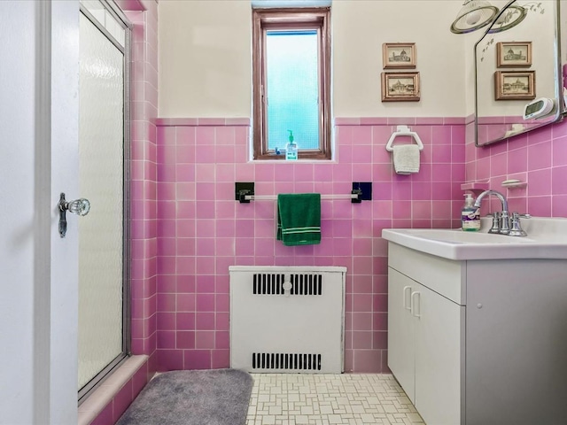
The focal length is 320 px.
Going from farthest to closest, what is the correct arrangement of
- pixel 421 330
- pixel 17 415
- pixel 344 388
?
pixel 344 388 > pixel 421 330 > pixel 17 415

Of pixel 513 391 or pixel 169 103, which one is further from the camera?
pixel 169 103

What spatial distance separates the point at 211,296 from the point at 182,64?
128cm

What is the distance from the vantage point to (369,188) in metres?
1.74

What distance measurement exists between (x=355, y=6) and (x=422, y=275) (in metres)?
1.47

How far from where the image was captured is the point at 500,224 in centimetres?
141

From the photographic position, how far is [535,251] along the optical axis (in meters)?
0.95

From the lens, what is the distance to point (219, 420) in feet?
4.39

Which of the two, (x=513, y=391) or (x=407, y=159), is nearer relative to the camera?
(x=513, y=391)

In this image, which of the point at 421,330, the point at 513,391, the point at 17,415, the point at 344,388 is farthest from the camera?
the point at 344,388

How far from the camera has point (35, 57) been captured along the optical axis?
66 centimetres

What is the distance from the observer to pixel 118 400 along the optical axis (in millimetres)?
1322

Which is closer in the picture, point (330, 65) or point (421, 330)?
point (421, 330)

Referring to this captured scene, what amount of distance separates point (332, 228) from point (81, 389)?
1303mm

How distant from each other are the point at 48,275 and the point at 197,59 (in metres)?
1.45

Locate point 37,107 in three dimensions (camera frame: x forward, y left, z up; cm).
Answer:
(67, 51, 22)

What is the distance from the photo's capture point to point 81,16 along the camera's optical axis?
125cm

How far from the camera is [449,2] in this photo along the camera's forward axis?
1748 mm

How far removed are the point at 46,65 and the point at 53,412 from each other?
753mm

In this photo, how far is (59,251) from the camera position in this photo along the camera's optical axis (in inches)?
28.4

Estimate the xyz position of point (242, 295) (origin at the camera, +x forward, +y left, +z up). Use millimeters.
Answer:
(1736, 223, -448)

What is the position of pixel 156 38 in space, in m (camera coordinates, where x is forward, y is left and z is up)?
(1.74, 0.69, 0.94)

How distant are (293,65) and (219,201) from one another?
36.6 inches
